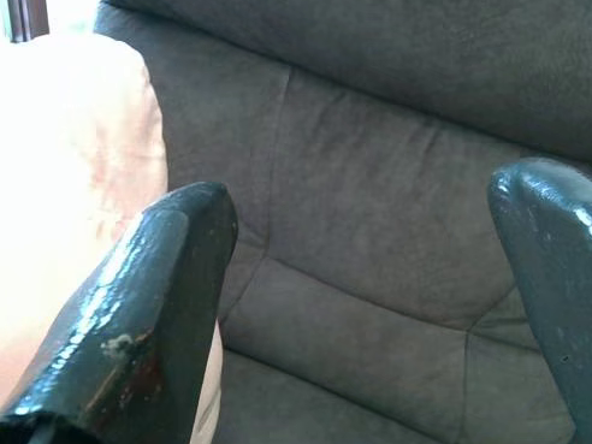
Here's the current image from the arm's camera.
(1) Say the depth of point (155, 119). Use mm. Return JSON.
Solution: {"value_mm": 313}
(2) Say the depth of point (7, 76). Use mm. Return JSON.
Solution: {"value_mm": 239}
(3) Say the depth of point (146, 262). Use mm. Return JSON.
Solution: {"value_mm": 66}
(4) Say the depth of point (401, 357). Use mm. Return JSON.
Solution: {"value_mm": 495}
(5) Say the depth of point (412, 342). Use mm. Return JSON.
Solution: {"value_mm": 491}
